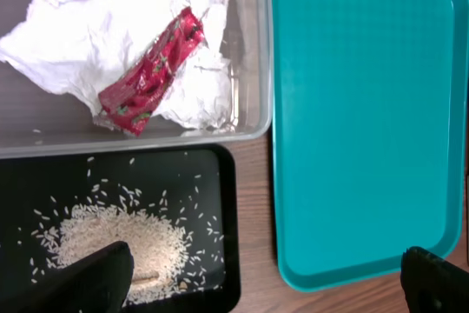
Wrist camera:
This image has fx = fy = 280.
Please say whether the red foil wrapper lies to the right of the robot's hand.
1. Yes
2. No
Answer: 2. No
Robot self-check: advance 40 cm in gripper direction; still short of the red foil wrapper?
1. Yes
2. No
Answer: 2. No
What two moves in the plane normal to the approach direction would put the TCP in line with the teal tray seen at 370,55?
1. left: 13.5 cm and down: 3.0 cm
2. right: 13.5 cm and up: 3.0 cm
3. left: 13.5 cm and up: 3.0 cm
4. right: 13.5 cm and down: 3.0 cm
Answer: 2. right: 13.5 cm and up: 3.0 cm
Robot, how far forward along the gripper's pointing direction is the teal tray from your fingertips?
1. 60.6 cm
2. 32.3 cm
3. 17.2 cm
Answer: 2. 32.3 cm
Is the white napkin seen at 81,40 left or right of the gripper, and by how much?
1. right: 17.1 cm
2. left: 17.1 cm
Answer: 2. left: 17.1 cm
how about the red foil wrapper, up or down from the tool axis in the gripper cam?
1. up
2. down
Answer: 1. up
In the wrist camera image, does the gripper need to move up or down to point straight at the white napkin seen at 81,40?
1. up
2. down
Answer: 1. up
